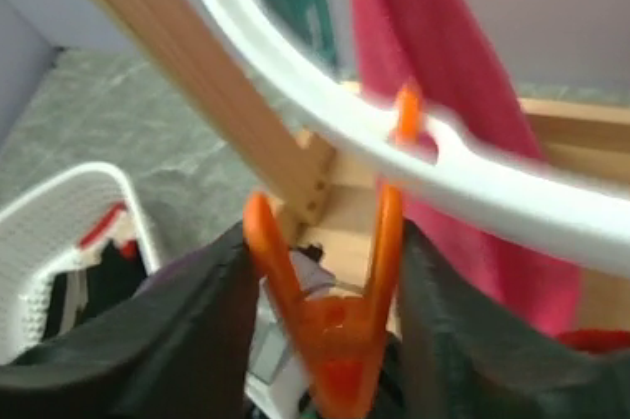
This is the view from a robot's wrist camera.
**Question:** Tell me the sideways offset of the orange clip at (336, 341) relative to the end effector. Use centimetres.
**Answer:** Right: 0.3 cm.

